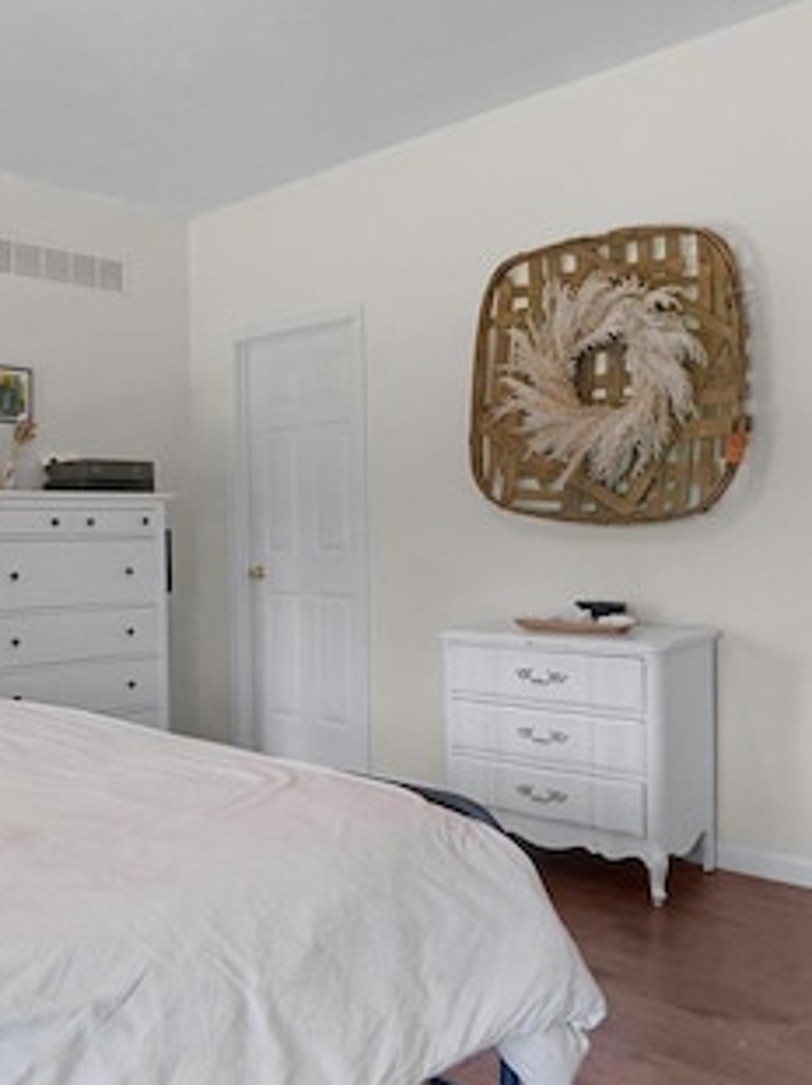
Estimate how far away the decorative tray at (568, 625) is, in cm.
315.0
